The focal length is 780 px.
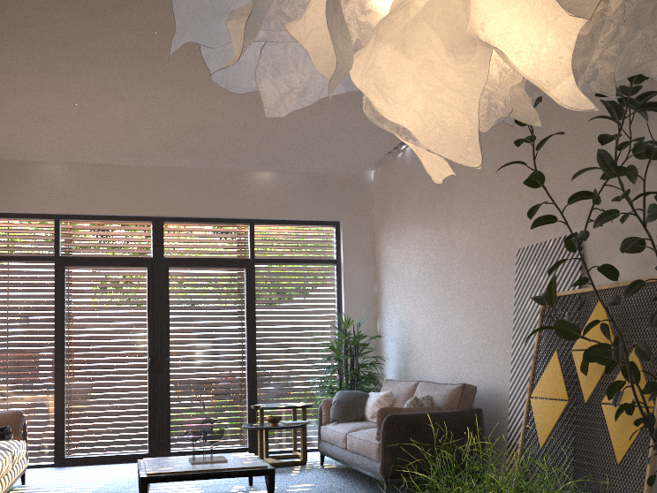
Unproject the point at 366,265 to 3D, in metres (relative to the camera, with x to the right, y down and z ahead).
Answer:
(0.48, 0.25, 10.02)

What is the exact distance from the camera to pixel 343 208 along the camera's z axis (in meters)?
10.0

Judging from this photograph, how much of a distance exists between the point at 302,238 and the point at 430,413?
4.06 meters

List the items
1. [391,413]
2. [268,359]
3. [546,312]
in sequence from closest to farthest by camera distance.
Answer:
[546,312] < [391,413] < [268,359]

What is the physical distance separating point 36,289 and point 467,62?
8.78m

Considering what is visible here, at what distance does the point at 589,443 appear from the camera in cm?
536

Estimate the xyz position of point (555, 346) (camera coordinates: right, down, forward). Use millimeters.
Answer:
(1634, 722, 5568)

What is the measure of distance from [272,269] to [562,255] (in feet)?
15.7

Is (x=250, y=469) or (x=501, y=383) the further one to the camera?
(x=501, y=383)

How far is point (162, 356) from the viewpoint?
9.30 meters

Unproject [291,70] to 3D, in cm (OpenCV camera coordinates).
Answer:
(-7, -35, 158)

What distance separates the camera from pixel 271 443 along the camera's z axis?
9.55 metres

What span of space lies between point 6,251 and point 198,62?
433 centimetres

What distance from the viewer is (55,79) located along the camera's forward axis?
6.37m

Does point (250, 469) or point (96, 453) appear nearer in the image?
point (250, 469)

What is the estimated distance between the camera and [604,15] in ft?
4.57

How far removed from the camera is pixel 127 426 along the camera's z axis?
9158 mm

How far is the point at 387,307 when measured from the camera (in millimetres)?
9591

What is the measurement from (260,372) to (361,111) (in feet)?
12.5

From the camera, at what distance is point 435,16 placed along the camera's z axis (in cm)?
116

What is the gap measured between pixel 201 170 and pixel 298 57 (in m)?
8.21

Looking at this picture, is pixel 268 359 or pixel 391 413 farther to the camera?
pixel 268 359

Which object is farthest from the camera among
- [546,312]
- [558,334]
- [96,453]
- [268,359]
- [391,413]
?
[268,359]
